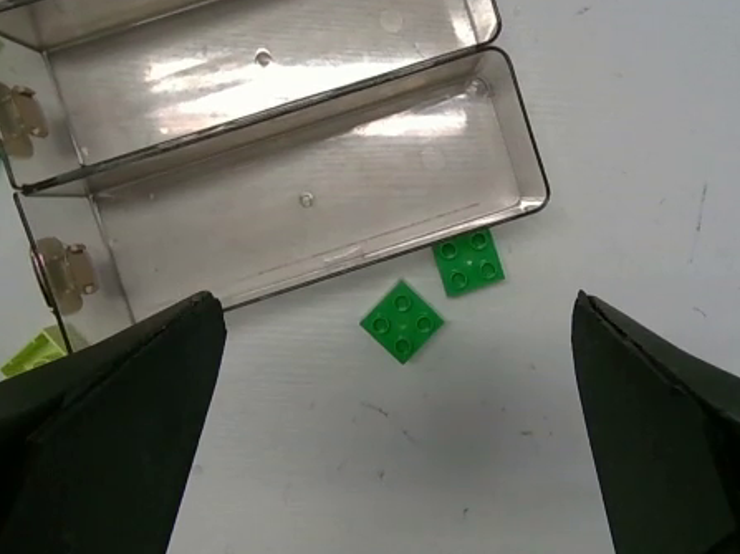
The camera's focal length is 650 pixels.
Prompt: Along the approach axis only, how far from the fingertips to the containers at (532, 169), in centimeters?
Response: The containers at (532, 169): 16.9 centimeters.

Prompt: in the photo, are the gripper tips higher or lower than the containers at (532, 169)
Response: In the photo, the gripper tips appear lower than the containers at (532, 169).

